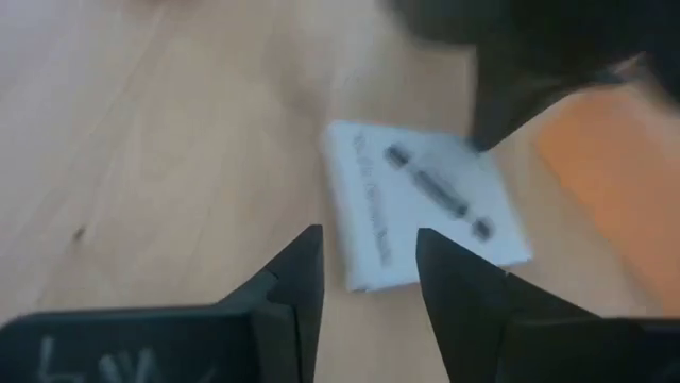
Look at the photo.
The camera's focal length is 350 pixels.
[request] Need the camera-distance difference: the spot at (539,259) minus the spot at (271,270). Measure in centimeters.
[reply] About 14.9 cm.
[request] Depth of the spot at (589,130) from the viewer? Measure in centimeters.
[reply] About 22.6 cm.
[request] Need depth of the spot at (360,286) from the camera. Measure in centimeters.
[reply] About 15.7 cm.
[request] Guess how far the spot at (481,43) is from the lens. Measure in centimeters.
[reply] About 13.1 cm.
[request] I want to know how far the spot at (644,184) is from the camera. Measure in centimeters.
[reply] About 21.9 cm.
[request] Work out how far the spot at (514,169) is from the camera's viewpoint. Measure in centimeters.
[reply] About 24.7 cm.
